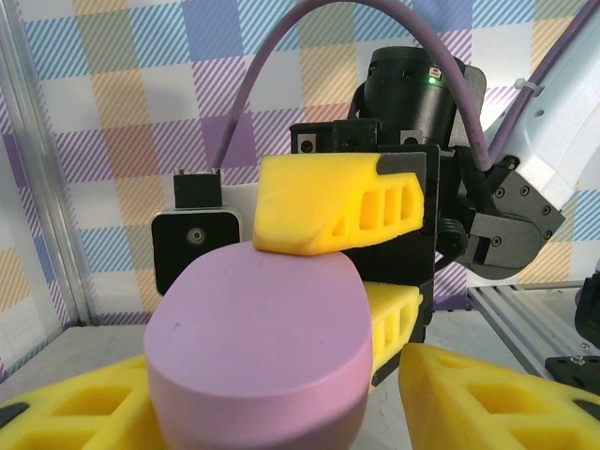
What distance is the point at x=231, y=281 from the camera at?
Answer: Roughly 2.9in.
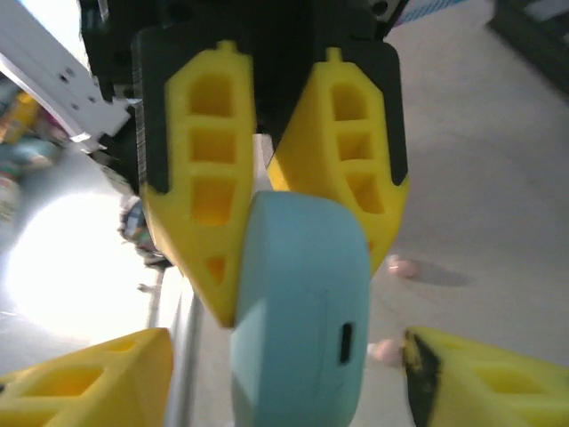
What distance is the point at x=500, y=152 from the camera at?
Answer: Roughly 14.2in.
